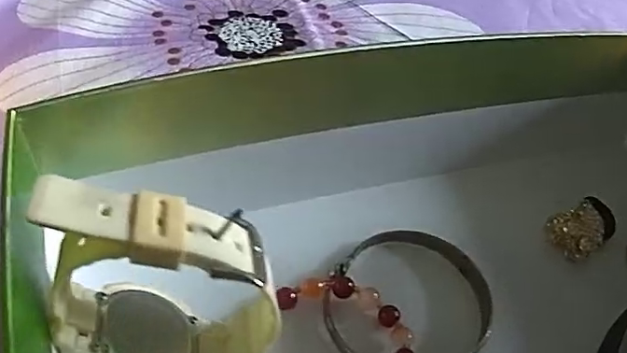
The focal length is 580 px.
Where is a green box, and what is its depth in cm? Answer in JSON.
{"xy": [136, 124], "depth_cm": 16.6}
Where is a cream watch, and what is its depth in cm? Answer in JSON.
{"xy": [132, 335], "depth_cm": 16.4}
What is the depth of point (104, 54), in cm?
27.4
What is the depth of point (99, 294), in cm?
16.7
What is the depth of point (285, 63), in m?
0.162
